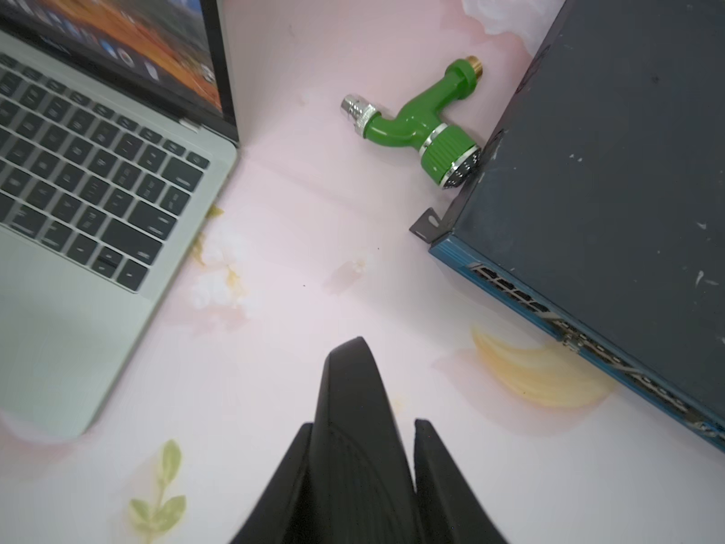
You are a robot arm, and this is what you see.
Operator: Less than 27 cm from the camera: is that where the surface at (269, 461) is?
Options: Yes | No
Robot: Yes
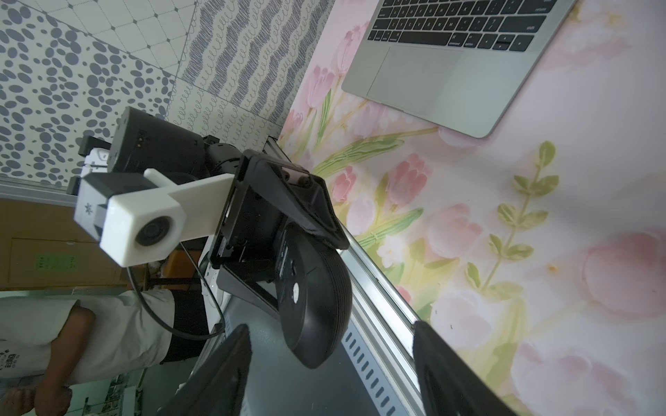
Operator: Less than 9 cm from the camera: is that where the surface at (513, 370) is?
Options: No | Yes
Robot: No
